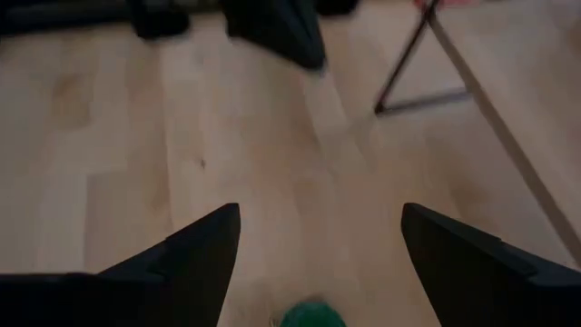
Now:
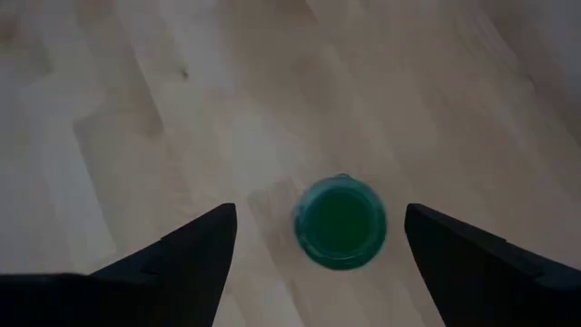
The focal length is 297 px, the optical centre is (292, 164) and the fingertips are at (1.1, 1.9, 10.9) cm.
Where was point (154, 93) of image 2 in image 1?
[171, 169]
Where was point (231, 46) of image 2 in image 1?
[248, 152]
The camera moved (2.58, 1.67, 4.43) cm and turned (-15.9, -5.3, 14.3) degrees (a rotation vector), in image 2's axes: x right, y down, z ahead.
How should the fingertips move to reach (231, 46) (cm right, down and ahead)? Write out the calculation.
Same point in image 1: (248, 152)
Lens distortion: small
Without the rotation = (248, 152) rotated by (15.9, 5.3, -14.3) degrees = (262, 76)
Parallax in x = 262 - 231 = 31 px
Pixels from centre = 262 - 292 = -30 px
Depth = (focal length * move right - pixels from centre * move ahead) / parallax = (297 * 2.58 - (-30) * 4.43) / 31 = (766.26 - (-132.9)) / 31 = 899.16 / 31 = 29.0 cm
Right of the camera = (x - centre x) * depth / focal length = (231 - 292) * 29.0 / 297 = -6.0 cm
Down from the camera = (y - centre y) * depth / focal length = (46 - 164) * 29.0 / 297 = -11.5 cm
Offset = (right, down, depth) - fingertips = (-6.0, -11.5, 29.0) - (1.1, 1.9, 10.9) = (-7.1, -13.4, 18.1) cm
Would the fingertips close on that exact spot? no
